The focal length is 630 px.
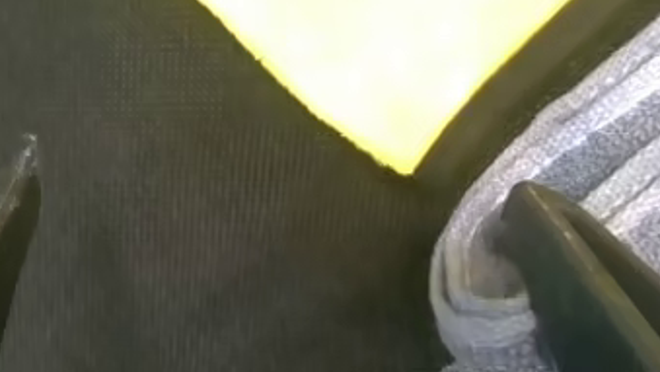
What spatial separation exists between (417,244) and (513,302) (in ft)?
0.123

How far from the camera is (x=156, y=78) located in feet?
0.500

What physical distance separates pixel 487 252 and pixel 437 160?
3.0 centimetres

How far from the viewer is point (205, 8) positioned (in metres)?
0.150

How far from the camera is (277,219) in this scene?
161 mm

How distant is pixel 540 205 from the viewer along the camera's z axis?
0.122 metres

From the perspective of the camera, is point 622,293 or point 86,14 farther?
point 86,14

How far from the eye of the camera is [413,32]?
0.154 m

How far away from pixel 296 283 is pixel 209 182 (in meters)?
0.035

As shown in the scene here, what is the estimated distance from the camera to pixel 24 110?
15.1 cm

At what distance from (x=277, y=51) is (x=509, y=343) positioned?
8.1cm

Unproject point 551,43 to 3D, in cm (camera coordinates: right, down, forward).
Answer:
(4.9, -3.2, 15.7)

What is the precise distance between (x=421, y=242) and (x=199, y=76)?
0.227 feet

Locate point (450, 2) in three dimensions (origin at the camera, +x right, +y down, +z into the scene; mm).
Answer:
(26, -41, 153)

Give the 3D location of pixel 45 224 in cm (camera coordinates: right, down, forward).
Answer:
(-7.5, 1.0, 15.7)

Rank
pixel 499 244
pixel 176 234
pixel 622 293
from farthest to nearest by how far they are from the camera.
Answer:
pixel 176 234
pixel 499 244
pixel 622 293

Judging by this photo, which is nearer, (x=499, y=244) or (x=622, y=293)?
(x=622, y=293)

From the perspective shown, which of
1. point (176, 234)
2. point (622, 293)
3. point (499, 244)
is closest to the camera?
point (622, 293)

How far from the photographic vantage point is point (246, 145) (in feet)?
0.515

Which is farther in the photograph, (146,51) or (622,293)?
(146,51)

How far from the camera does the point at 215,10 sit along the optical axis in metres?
0.147

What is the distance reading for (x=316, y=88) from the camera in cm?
15.0

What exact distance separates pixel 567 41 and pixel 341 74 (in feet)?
0.169
